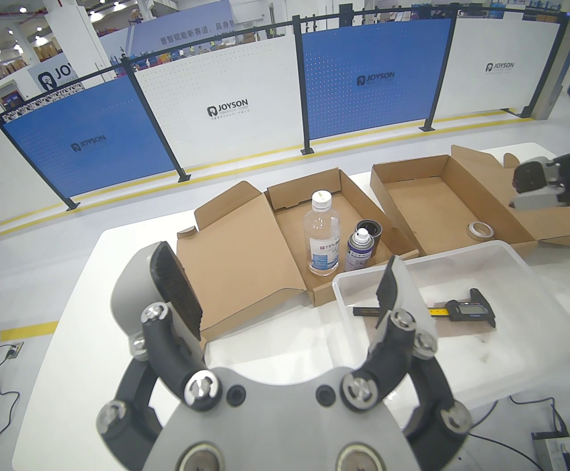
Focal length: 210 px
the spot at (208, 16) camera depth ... 166.2 centimeters.
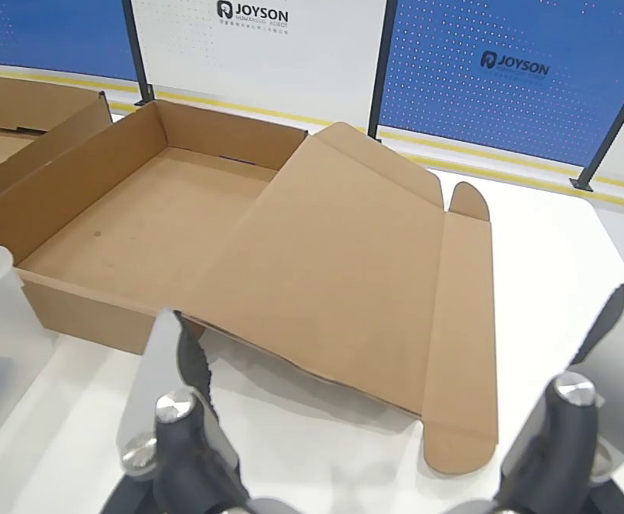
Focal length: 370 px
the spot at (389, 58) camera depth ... 216.6 centimeters.
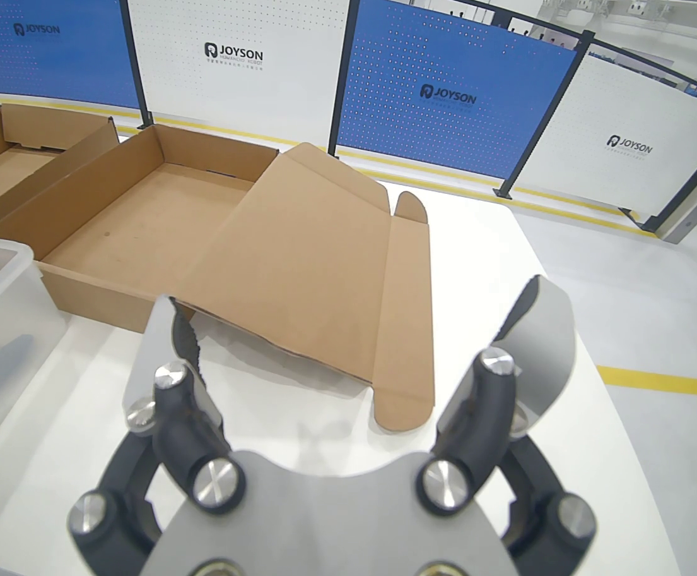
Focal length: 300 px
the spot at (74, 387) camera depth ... 24.7 centimeters.
